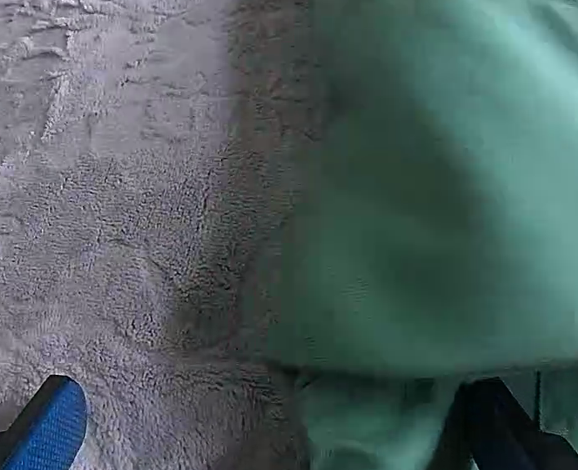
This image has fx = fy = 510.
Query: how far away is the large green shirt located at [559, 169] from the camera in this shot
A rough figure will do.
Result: 10 centimeters
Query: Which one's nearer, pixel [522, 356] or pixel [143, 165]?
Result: pixel [522, 356]
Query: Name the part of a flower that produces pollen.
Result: the anther
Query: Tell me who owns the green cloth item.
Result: I can't tell from the photo who owns it.
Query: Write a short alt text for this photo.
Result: Close-up of fabric on a fuzzy grey surface
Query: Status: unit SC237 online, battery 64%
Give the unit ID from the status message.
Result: SC237
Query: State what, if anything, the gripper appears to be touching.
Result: possibly the green fabric
